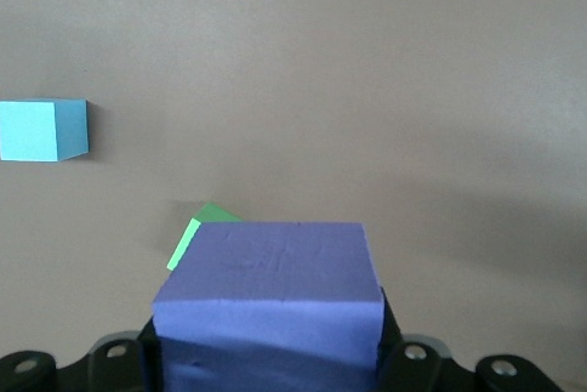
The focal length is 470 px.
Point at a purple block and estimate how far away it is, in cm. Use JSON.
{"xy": [269, 308], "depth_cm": 11.4}
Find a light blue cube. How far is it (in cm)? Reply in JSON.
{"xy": [40, 130], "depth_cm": 45.8}
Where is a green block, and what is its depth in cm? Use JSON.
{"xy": [210, 209], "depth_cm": 50.3}
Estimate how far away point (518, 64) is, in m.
0.482
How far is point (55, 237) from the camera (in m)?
0.537
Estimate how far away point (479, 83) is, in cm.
48.7
